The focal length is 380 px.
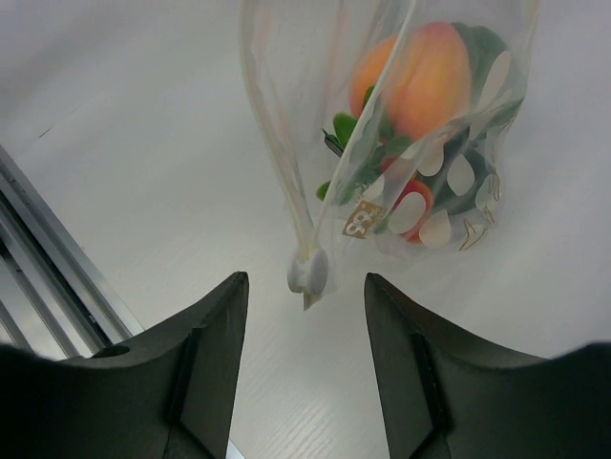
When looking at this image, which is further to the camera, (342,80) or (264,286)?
(342,80)

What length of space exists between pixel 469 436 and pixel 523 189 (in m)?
0.30

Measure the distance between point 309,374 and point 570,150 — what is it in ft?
0.94

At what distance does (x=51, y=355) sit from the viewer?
1.044 feet

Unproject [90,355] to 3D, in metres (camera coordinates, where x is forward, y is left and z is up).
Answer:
(0.314, 0.186, -0.103)

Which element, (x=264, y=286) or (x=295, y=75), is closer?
(x=264, y=286)

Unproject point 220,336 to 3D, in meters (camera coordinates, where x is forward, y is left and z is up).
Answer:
(0.102, 0.024, -0.028)

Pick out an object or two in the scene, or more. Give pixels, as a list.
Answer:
- zipper [307,272]

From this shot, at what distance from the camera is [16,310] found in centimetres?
33.4

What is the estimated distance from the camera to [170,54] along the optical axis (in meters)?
0.40

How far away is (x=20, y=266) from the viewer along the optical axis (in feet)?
1.14

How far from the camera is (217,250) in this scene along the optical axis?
328 millimetres

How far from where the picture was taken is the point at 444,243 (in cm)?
30.2

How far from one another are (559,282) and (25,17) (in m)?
0.63

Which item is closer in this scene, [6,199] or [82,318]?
[82,318]

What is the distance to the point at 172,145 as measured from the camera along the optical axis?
0.36 meters

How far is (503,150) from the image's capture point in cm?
32.3

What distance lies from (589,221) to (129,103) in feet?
1.45
